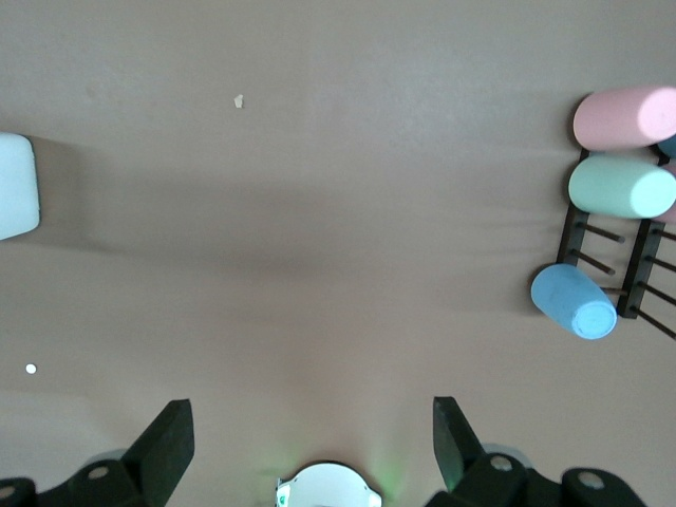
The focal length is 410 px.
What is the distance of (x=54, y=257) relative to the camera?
2.092 ft

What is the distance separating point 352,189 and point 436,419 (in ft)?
1.552

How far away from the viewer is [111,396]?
705 mm

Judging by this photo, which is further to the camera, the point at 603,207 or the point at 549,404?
the point at 549,404

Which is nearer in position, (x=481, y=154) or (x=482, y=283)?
(x=481, y=154)

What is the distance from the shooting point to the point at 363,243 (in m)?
0.612

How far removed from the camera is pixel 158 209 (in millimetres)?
610

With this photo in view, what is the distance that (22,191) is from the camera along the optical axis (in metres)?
0.573

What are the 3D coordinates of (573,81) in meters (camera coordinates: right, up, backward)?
(0.306, 0.229, -0.534)

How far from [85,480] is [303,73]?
54.2cm

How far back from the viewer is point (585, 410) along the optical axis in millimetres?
671

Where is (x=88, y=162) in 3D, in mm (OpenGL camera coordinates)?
(-370, 136, -593)

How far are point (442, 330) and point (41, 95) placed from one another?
2.224 feet

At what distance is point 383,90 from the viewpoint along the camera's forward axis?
55.0 centimetres

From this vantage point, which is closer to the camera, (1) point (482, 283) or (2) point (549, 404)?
(1) point (482, 283)

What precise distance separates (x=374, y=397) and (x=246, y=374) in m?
0.217

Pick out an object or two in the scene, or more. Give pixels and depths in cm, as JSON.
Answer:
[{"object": "bin", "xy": [15, 185], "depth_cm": 55.8}]

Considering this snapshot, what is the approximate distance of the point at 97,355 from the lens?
684 millimetres
